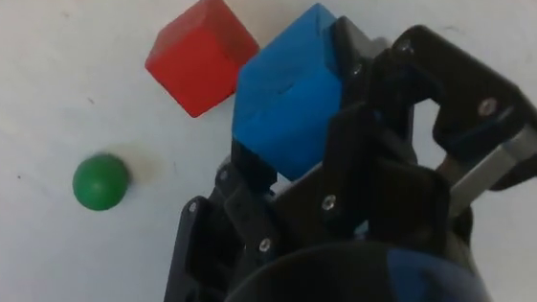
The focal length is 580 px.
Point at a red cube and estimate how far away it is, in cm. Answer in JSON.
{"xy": [201, 53], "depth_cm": 34.8}
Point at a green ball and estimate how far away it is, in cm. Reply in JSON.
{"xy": [100, 182], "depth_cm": 44.4}
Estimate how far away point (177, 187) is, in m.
0.487
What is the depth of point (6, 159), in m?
0.490
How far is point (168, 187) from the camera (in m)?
0.488
